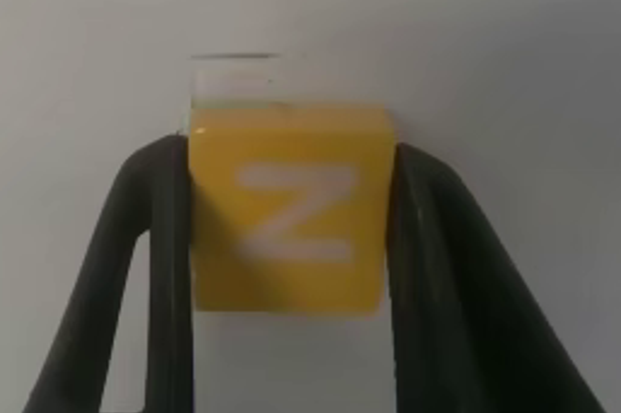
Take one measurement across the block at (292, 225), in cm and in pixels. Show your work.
Real size ≈ 3.2 cm
Endpoints: (292, 105), (292, 312)
Apparent size = 312 - 105 = 207 px
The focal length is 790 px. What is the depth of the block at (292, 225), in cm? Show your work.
Depth = focal length · real size / apparent size = 790 · 3.2 / 207 = 12.2 cm
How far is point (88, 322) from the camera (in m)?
0.095
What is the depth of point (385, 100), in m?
0.129
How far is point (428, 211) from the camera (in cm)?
10.5
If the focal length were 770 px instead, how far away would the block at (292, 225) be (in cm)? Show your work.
Depth = focal length · real size / apparent size = 770 · 3.2 / 207 = 11.9 cm
